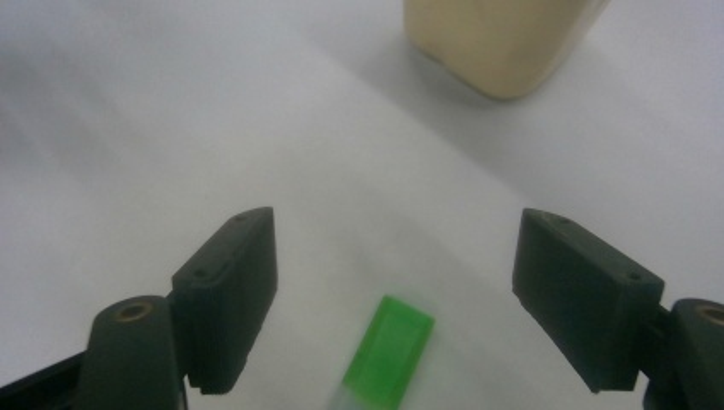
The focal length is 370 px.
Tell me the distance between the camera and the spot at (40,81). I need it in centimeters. roughly 22 centimetres
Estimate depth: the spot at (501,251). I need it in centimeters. roughly 17 centimetres
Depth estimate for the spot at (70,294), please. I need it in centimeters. roughly 17 centimetres
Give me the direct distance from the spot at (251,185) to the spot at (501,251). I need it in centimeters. roughly 13 centimetres
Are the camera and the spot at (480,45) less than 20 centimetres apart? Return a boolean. true
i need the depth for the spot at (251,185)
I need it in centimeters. roughly 19 centimetres
